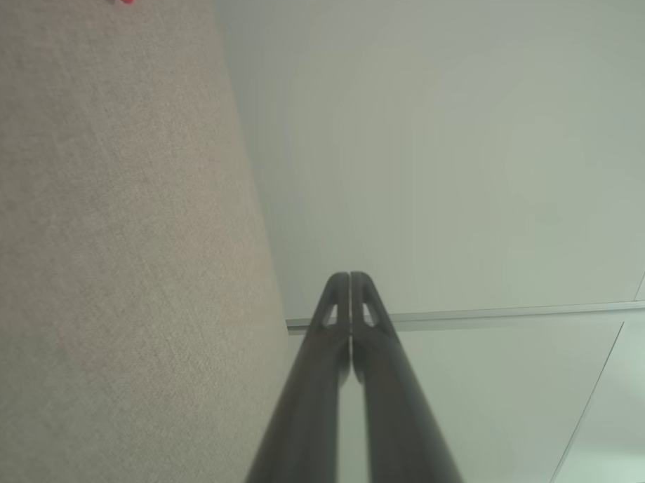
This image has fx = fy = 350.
If you stretched a string from the surface at column 191, row 450 straight to the surface at column 47, row 118, how long would it be? Answer in cm.
23.8 centimeters.
Looking at this photo, what's the depth of the surface at column 635, row 146? Answer in cm.
49.6 centimeters.
From where this photo was taken, how far away is the surface at column 620, row 64? Answer in cm.
44.5 centimeters.
is the surface at column 139, row 259 behind the surface at column 47, row 118 depth-wise
Answer yes or no.
Yes.
Tell me the depth offset from the surface at column 228, row 295 to the surface at column 503, row 113. Answer in cm.
16.1 centimeters.
Where along the depth axis is the surface at column 191, row 450, counting from the camera? Answer in cm.
26.7 centimeters.
